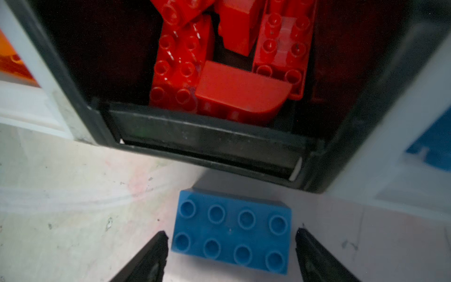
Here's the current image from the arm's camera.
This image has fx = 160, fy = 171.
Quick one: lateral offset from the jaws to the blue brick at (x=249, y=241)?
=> 0.011 m to the right
